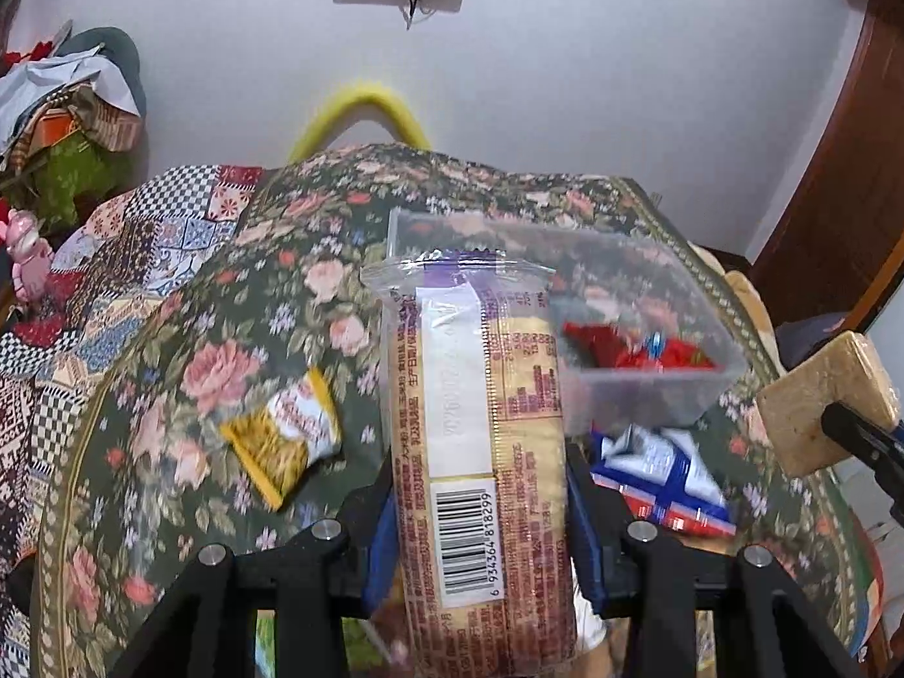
Before I do anything, I need to know how wide the long biscuit packet at (470, 342) is. 1.6 inches wide.
Please report the distance between the lens and the long biscuit packet at (470, 342). 3.7 inches or so.
